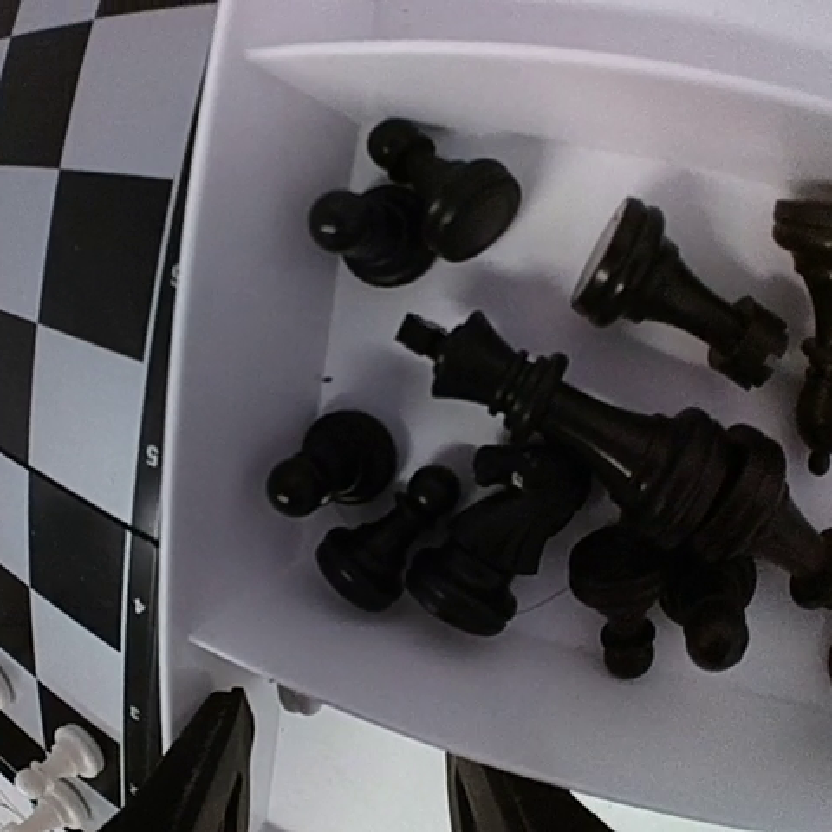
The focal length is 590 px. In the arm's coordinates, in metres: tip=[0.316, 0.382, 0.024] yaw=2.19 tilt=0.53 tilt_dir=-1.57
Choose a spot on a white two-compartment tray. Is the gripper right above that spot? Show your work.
White two-compartment tray: at (285, 338)
Where the gripper would land: (347, 715)
Offset right in the image ≈ -0.007 m
Offset up in the image ≈ 0.064 m
Image right, in the arm's axes = (cos(yaw), sin(yaw)) = (cos(2.19), sin(2.19)) = (-0.580, 0.814)
Image up, in the arm's axes = (-sin(yaw), cos(yaw)) = (-0.814, -0.580)
Move = offset right × image right + offset up × image up = -0.007 × (-0.580, 0.814) + 0.064 × (-0.814, -0.580) = (-0.048, -0.043) m
New position = tip + move = (0.316, 0.382) + (-0.048, -0.043) = (0.268, 0.339) m
Distance to move = √((-0.048)² + (-0.043)²) = 0.064 m
Lined up (within 0.02 m)? 0.064 ≥ 0.02, so no
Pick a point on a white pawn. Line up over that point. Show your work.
White pawn: at (77, 754)
Where the gripper would land: (347, 715)
Offset right in the image ≈ -0.075 m
Offset up in the image ≈ -0.038 m
Image right, in the arm's axes = (cos(yaw), sin(yaw)) = (cos(2.19), sin(2.19)) = (-0.580, 0.814)
Image up, in the arm's axes = (-sin(yaw), cos(yaw)) = (-0.814, -0.580)
Move = offset right × image right + offset up × image up = -0.075 × (-0.580, 0.814) + (-0.038) × (-0.814, -0.580) = (0.074, -0.039) m
New position = tip + move = (0.316, 0.382) + (0.074, -0.039) = (0.390, 0.343) m
Distance to move = √(0.074² + (-0.039)²) = 0.084 m
Lined up before moving (within 0.02 m)? 0.084 ≥ 0.02, so no
